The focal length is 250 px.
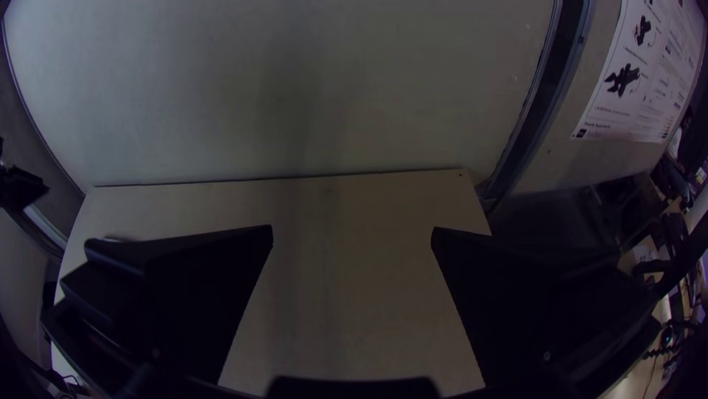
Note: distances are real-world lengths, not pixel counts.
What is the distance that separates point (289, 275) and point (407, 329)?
0.216 meters

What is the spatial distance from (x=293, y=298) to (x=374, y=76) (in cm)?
39.2

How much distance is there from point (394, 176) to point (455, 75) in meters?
0.246

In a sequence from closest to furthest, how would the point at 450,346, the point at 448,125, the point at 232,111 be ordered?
the point at 450,346 → the point at 232,111 → the point at 448,125

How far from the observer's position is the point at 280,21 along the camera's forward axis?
1.059 feet

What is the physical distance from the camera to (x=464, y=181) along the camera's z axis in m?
0.527

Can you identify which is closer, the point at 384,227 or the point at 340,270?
the point at 340,270

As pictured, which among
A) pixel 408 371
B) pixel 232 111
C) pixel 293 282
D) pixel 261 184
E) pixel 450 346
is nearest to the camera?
pixel 408 371

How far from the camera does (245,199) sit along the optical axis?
1.663 ft

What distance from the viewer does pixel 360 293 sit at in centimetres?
37.8

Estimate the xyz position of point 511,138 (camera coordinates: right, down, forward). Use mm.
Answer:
(368, -70, 504)

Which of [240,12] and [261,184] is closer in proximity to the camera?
[240,12]

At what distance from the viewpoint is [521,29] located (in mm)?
320

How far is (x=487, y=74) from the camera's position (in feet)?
1.289

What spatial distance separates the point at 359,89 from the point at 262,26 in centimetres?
19.2

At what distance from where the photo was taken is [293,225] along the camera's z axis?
46.6 cm

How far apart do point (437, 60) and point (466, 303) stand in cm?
39.3

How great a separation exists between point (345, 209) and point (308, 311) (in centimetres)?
20.7

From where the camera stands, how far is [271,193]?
51.8 cm

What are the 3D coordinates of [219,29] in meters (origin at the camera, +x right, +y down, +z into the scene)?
(-0.210, -0.220, 0.316)

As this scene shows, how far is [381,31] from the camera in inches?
13.49

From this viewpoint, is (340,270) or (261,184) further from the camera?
(261,184)

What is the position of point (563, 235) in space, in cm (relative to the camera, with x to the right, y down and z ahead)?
(146.5, 46.4, 126.0)
